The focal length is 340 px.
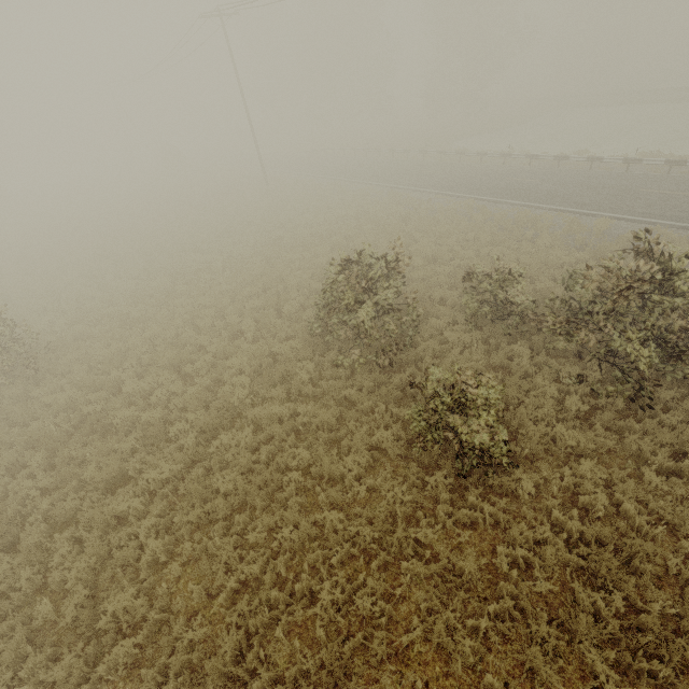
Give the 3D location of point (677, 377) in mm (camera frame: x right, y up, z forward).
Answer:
(7503, -739, 7758)

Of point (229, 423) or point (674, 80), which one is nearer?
point (229, 423)

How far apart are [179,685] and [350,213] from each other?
70.8 ft

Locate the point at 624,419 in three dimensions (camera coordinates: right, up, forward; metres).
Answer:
(6.46, -1.72, 7.94)

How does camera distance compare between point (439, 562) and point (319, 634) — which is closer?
point (319, 634)

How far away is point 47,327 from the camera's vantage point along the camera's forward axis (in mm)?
15836

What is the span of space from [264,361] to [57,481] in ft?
19.4

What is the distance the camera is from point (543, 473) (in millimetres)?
6969

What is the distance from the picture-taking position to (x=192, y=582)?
6531 mm

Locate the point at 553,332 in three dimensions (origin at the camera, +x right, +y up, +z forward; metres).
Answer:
(5.84, 0.35, 9.60)

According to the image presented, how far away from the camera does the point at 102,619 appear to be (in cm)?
573

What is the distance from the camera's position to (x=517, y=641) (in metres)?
5.23

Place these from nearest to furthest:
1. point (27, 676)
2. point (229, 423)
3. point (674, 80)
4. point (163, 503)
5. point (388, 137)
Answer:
1. point (27, 676)
2. point (163, 503)
3. point (229, 423)
4. point (388, 137)
5. point (674, 80)

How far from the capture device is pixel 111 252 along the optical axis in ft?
75.0

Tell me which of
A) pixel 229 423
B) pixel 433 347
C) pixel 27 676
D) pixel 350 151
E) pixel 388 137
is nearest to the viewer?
pixel 27 676

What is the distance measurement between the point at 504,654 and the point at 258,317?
36.2ft

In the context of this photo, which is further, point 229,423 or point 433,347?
point 433,347

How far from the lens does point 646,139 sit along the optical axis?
28.7 meters

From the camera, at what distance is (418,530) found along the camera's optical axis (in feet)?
20.4

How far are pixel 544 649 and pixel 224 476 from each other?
643 cm

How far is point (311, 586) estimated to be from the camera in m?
6.11
